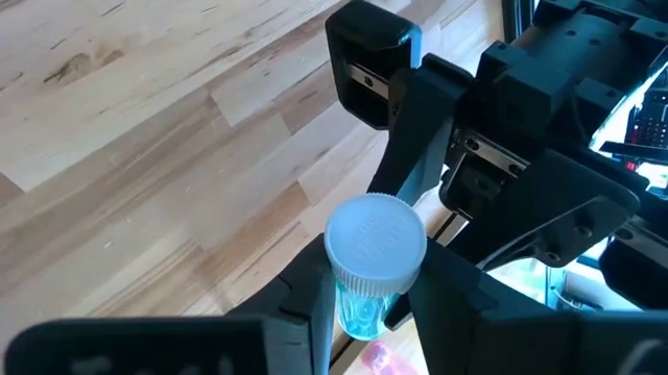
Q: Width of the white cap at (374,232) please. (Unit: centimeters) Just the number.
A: 2.6
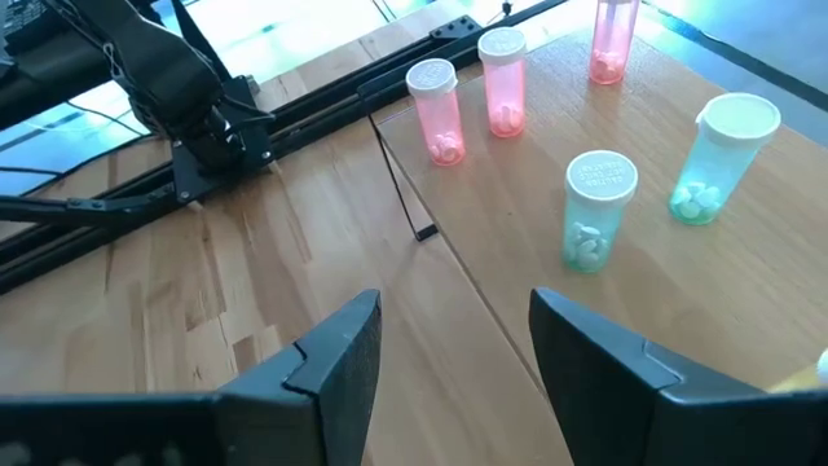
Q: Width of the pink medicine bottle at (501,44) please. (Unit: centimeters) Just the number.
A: 2.3
